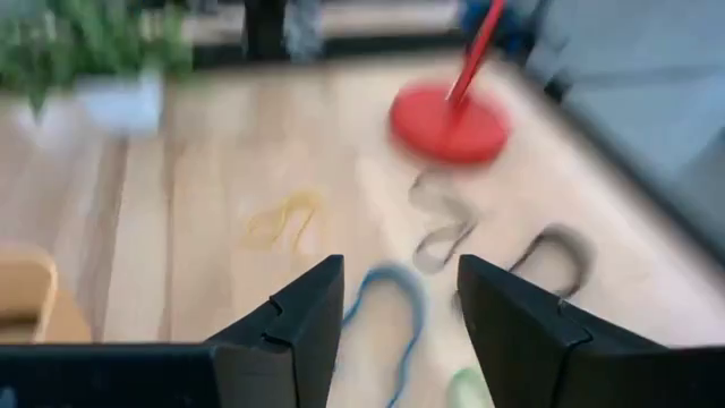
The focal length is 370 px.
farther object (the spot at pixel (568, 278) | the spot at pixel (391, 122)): The spot at pixel (391, 122)
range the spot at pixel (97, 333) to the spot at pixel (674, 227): 538 millimeters
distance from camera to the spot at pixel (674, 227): 380 millimeters
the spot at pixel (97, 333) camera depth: 268 millimeters
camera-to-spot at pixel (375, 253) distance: 334 millimeters
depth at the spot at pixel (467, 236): 355 millimeters
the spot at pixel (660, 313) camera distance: 318 millimeters
